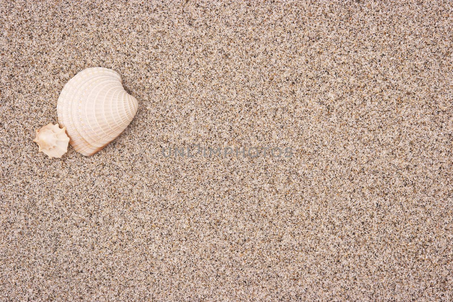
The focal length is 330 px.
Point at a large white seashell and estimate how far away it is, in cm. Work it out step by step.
Pixel: (94, 108)
Edges: (82, 153), (106, 68)
Size in the image = sqrt((106 - 82)^2 + (153 - 68)^2) = 88 px
Actual size ≈ 5.0 cm
Depth = focal length * actual size / size in the image = 330 * 5.0 / 88 = 18.8 cm
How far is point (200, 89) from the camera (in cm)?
19.7
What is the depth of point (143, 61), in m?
0.197
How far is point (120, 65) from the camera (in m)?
0.197
